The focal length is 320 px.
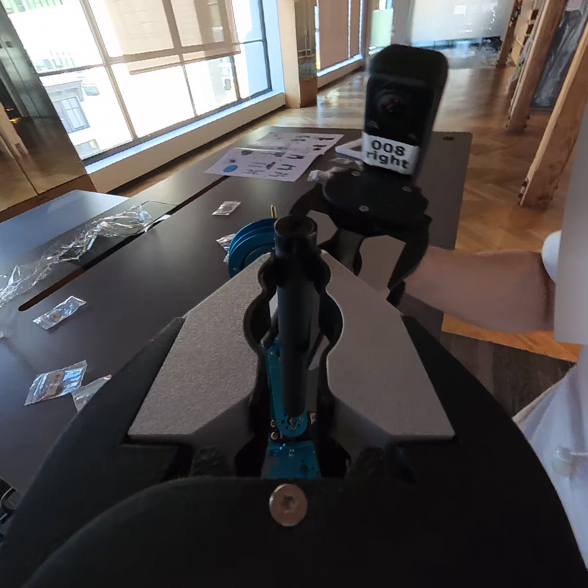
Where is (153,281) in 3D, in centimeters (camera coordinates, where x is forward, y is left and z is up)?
(52.3, 23.0, 2.2)

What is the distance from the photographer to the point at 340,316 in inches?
3.76

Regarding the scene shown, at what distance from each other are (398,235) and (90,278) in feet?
1.753

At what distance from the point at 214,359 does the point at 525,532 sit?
0.068 metres

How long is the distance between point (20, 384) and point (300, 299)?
43.0cm

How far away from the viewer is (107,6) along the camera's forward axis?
10.923ft

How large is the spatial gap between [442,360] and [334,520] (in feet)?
0.156

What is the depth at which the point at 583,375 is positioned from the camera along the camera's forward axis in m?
0.285

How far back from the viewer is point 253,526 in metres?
0.049

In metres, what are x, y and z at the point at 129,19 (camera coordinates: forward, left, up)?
(3.570, 1.894, 3.177)

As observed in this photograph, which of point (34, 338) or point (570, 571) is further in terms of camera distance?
point (34, 338)

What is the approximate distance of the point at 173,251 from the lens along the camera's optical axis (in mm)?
591

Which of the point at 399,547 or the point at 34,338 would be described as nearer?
the point at 399,547

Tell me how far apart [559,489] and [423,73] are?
13.17 inches

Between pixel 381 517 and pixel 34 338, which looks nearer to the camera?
pixel 381 517

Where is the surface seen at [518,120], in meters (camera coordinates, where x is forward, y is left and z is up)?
(4.005, -2.923, 2.269)

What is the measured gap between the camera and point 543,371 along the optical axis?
149.9 centimetres

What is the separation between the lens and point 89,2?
3.177m

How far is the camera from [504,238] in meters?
2.334

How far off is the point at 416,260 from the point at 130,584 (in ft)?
0.624

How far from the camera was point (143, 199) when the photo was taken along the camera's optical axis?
2.595 feet
